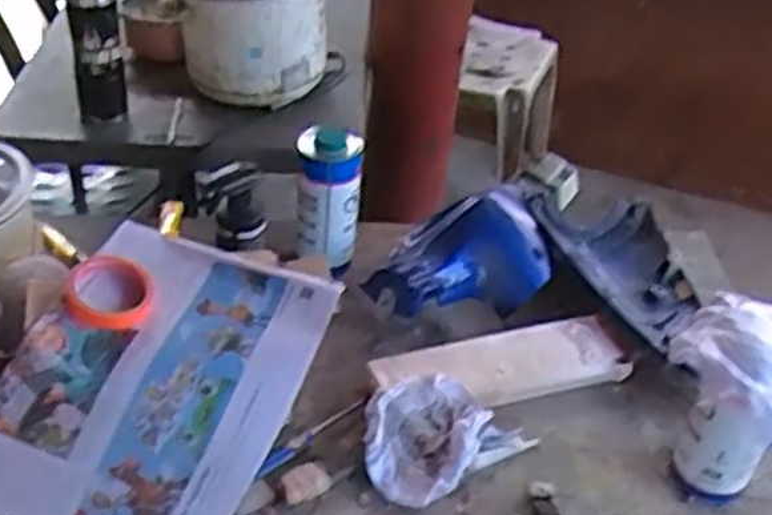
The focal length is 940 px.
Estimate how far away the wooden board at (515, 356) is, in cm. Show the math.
Opposite edges: (375, 390), (614, 341)
Real size ≈ 30.6 cm
Apparent size = √((614 - 375)² + (390 - 341)²) = 244 px
Depth = focal length · real size / apparent size = 940 · 30.6 / 244 = 117.9 cm
